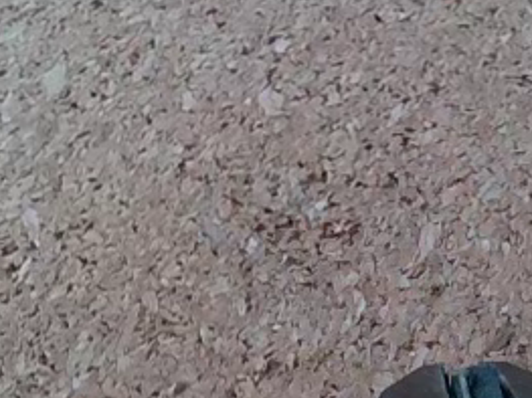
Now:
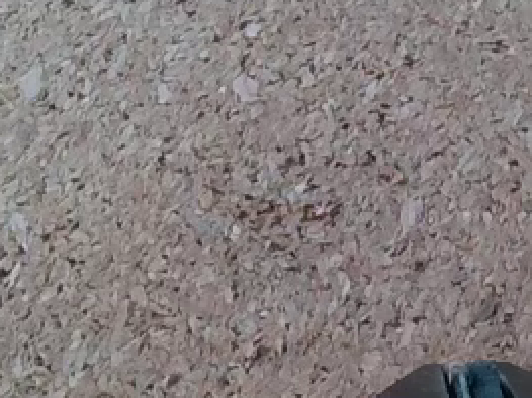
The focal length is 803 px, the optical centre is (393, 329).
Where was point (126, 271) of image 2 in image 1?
[139, 275]
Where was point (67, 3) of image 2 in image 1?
[96, 4]
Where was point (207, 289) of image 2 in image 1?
[220, 300]
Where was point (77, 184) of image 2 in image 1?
[95, 184]
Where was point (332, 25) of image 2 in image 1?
[361, 46]
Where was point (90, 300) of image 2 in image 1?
[100, 301]
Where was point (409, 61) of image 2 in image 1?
[435, 88]
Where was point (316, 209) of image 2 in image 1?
[335, 226]
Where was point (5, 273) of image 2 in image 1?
[14, 268]
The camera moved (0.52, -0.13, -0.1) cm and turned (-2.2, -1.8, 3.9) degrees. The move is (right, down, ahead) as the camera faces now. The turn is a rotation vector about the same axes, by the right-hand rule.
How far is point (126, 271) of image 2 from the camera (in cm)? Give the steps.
In image 1: (139, 275)
Lens distortion: small
Without the rotation = (139, 275) rotated by (2.2, 1.8, -3.9) degrees = (162, 261)
Shift in x = 162 - 126 = 36 px
Pixels from centre = 162 - 393 = -231 px
Depth = (focal length * move right - pixels from centre * move ahead) / shift = (803 * 0.52 - (-231) * (-0.1)) / 36 = (417.56 - 23.1) / 36 = 394.46 / 36 = 11.0 cm
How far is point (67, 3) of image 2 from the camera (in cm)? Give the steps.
In image 1: (96, 4)
Lens distortion: too large to triangulate
Estimated depth ~ 12.7 cm
